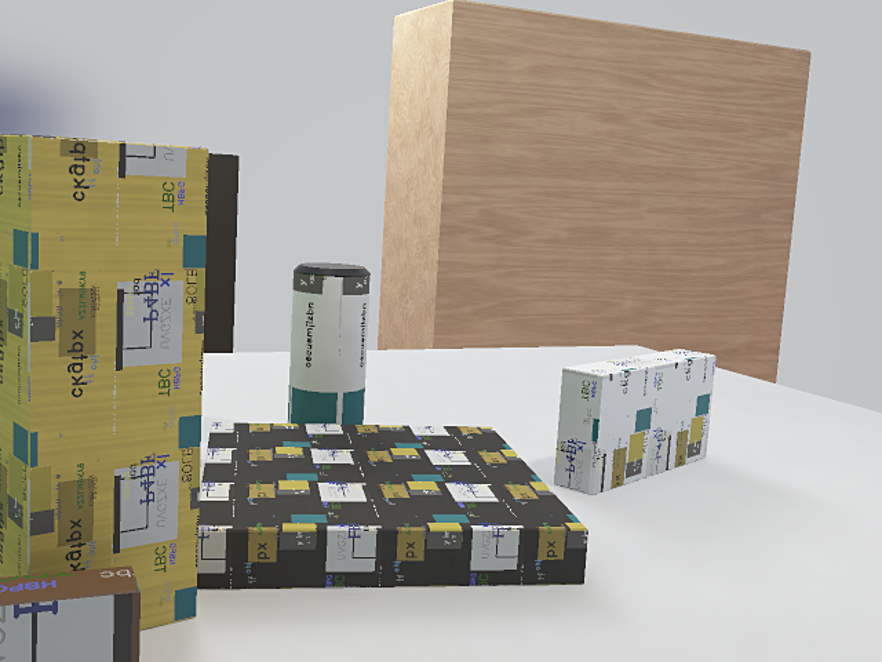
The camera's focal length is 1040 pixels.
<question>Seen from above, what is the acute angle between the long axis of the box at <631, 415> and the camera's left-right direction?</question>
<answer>approximately 48 deg</answer>
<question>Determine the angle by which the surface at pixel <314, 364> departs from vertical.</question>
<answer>approximately 0 deg</answer>
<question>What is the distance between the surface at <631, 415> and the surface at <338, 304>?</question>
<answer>approximately 21.1 centimeters</answer>
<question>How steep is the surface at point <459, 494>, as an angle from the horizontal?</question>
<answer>approximately 0 deg</answer>
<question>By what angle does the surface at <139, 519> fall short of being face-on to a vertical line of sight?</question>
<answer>approximately 90 deg</answer>
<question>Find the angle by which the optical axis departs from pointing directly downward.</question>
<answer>approximately 82 deg</answer>
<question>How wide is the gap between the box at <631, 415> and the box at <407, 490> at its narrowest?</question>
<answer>approximately 3.5 centimeters</answer>
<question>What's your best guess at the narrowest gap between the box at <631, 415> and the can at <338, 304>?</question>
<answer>approximately 13.8 centimeters</answer>
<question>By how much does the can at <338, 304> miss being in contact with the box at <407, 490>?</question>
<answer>approximately 0.4 centimeters</answer>
